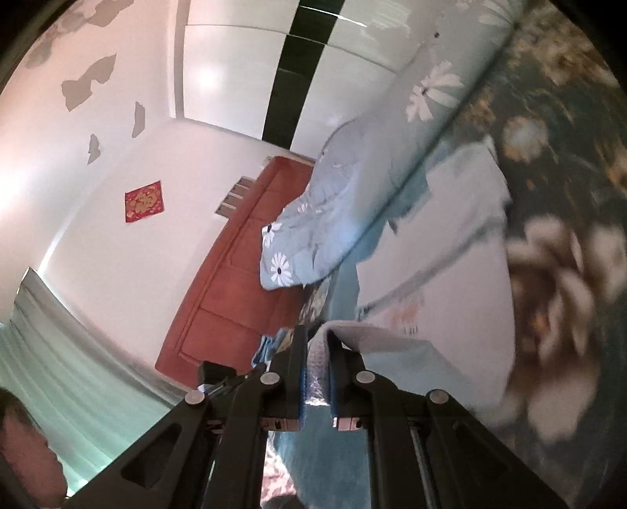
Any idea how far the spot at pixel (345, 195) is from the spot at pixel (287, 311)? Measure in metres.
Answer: 0.68 m.
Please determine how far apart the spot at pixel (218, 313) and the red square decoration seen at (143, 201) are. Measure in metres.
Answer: 1.14 m.
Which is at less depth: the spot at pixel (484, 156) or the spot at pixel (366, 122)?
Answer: The spot at pixel (484, 156).
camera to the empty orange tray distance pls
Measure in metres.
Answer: No empty orange tray visible.
